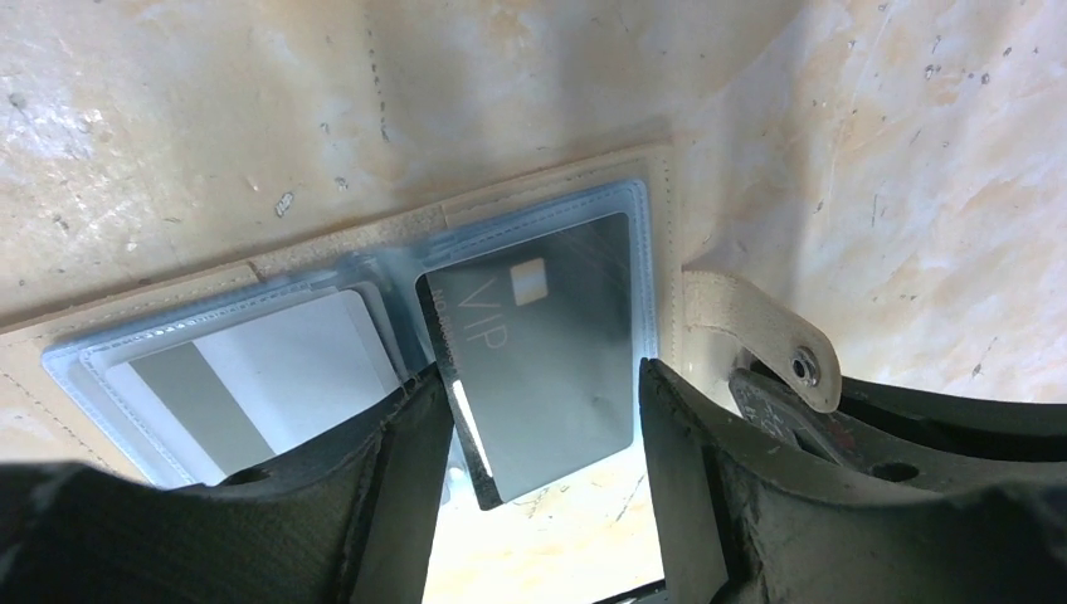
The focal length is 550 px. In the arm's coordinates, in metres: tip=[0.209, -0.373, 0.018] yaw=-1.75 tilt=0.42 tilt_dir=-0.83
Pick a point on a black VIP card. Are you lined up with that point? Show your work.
Black VIP card: pixel (527, 305)
Going straight down, the gripper lands at: (537, 362)
Gap right in the picture ≈ -0.002 m
Gap up in the picture ≈ 0.018 m
Picture right, in the arm's axes = (cos(yaw), sin(yaw)) = (cos(-1.75), sin(-1.75)) = (-0.178, -0.984)
Picture up, in the arm's axes = (-sin(yaw), cos(yaw)) = (0.984, -0.178)
Move = gap right × picture right + gap up × picture up = -0.002 × (-0.178, -0.984) + 0.018 × (0.984, -0.178) = (0.018, -0.001) m
Target = tip + move = (0.209, -0.373) + (0.018, -0.001) = (0.227, -0.374) m
Distance to move = √(0.018² + (-0.001)²) = 0.018 m
Lined up (within 0.02 m)? 0.018 < 0.02, so yes
